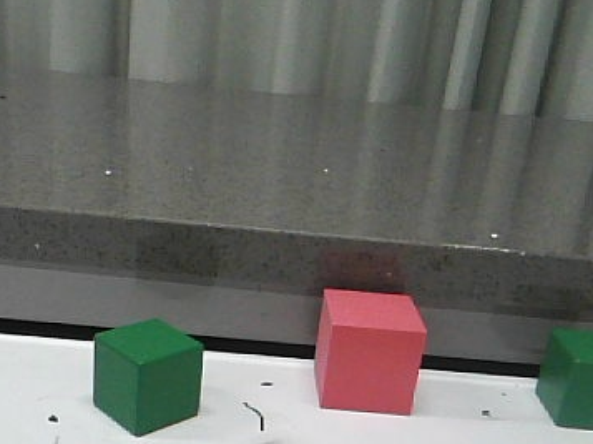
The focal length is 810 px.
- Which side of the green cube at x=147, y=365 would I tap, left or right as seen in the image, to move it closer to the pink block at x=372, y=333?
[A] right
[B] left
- B
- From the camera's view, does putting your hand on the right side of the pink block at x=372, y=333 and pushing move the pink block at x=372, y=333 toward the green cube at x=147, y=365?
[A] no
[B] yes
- B
